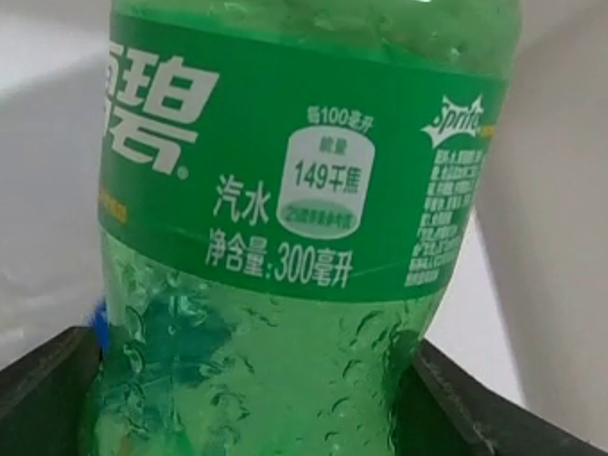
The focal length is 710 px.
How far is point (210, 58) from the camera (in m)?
0.089
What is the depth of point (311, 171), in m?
0.093
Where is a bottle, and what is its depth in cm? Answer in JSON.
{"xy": [314, 22], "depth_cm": 8.4}
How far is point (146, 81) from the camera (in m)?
0.095
